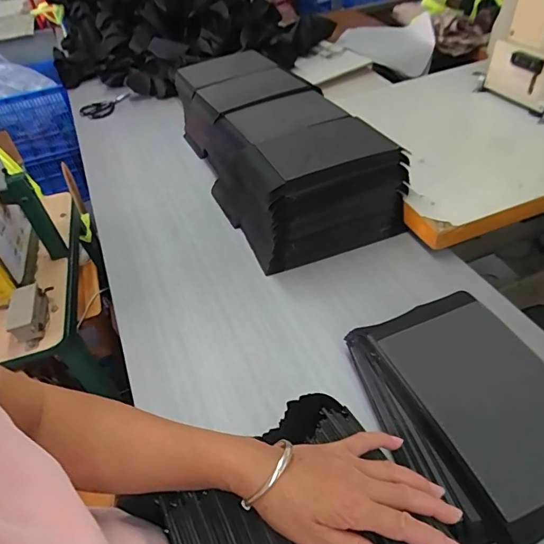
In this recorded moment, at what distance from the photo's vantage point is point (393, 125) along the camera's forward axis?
137.8cm

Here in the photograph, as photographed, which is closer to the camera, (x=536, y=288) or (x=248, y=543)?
(x=248, y=543)

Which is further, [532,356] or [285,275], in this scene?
[285,275]

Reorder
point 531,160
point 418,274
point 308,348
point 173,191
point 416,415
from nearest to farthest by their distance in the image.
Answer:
1. point 416,415
2. point 308,348
3. point 418,274
4. point 173,191
5. point 531,160

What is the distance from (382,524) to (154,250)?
0.659 meters

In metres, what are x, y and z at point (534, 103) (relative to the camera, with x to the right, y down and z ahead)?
(0.597, -0.382, 0.963)

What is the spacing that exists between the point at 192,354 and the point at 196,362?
0.049 ft

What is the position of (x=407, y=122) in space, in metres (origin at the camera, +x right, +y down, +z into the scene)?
(0.431, -0.475, 1.345)

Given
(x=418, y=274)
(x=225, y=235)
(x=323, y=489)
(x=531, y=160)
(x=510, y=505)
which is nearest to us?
(x=323, y=489)

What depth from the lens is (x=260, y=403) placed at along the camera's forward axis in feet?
2.005

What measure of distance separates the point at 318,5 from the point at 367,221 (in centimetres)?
222.5

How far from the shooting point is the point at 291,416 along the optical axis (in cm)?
43.0

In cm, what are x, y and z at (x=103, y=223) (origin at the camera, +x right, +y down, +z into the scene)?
(-36.3, -10.5, 91.6)

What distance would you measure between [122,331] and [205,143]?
52.0cm

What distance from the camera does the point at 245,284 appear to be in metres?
0.769

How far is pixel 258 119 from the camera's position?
33.94 inches

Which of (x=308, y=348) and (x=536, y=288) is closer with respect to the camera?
(x=308, y=348)

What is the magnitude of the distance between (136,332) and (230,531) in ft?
1.336

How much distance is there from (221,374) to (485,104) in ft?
3.235

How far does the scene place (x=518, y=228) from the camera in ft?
4.410

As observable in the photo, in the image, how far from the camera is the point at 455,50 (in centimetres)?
148.4

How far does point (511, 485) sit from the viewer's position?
0.407m

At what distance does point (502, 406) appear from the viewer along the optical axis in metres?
0.471
